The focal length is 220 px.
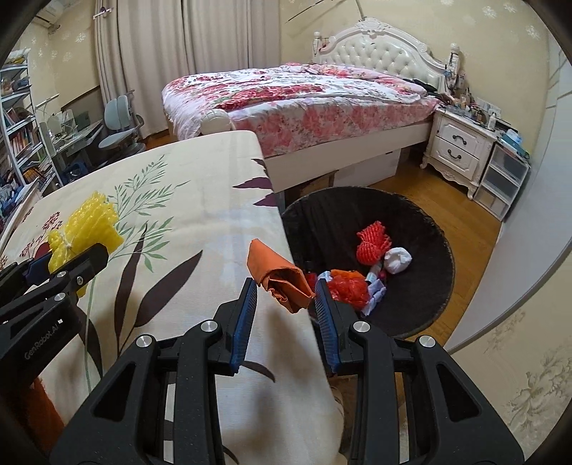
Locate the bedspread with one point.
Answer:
[179,200]

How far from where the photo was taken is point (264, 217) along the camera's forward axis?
0.756 feet

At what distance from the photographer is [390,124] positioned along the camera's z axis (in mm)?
1059

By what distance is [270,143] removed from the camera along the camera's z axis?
0.748 metres

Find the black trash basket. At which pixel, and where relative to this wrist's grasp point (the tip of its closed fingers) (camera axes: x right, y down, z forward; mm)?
(429, 286), offset (207, 45, 137)

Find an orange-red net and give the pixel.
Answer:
[373,244]

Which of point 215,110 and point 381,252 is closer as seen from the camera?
point 381,252

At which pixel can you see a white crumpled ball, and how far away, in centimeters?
(397, 259), 34.9 centimeters

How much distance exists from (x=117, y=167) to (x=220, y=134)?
0.241m

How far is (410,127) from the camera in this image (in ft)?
3.929

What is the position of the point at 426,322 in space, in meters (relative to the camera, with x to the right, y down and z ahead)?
(0.155, 0.102, 0.194)

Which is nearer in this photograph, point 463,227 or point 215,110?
point 215,110

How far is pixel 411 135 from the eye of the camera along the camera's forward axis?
1.268 meters

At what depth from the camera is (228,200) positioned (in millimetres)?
249

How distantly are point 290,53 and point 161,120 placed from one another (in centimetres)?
210.7

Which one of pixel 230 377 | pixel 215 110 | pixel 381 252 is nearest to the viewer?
pixel 230 377

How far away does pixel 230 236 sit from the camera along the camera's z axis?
20.9 centimetres

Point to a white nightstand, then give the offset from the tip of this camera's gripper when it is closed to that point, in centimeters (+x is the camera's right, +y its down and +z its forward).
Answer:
[461,147], offset (129.3, -65.6, 103.5)

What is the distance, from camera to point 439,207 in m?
1.214

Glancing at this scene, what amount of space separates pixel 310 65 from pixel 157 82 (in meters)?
1.835

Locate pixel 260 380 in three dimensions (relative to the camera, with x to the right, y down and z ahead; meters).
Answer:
(-0.017, 0.098, 0.120)

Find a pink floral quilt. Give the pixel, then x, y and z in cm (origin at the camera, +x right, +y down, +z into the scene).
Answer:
[304, 93], at (7.0, -55.1, 76.3)

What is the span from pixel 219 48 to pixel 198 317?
318.5 centimetres
